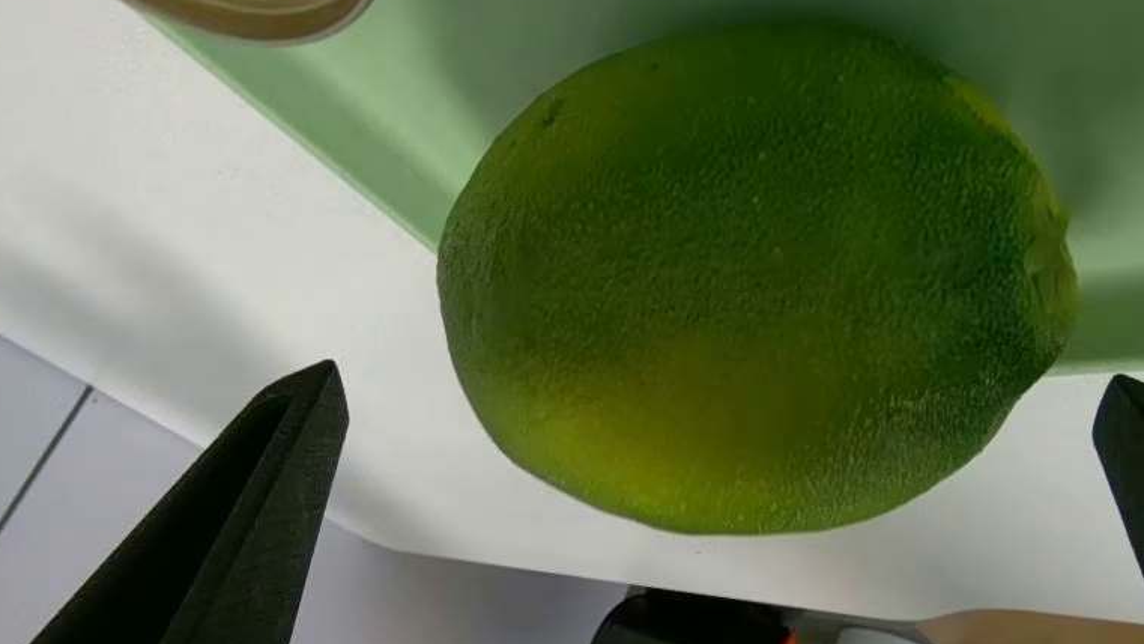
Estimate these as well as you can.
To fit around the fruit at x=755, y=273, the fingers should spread 72 mm.
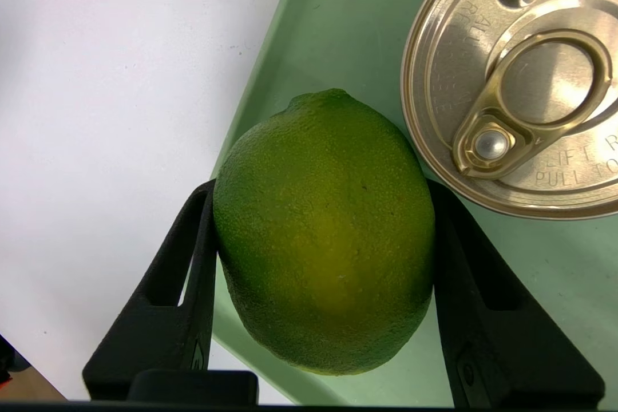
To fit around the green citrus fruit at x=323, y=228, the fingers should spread 58 mm.
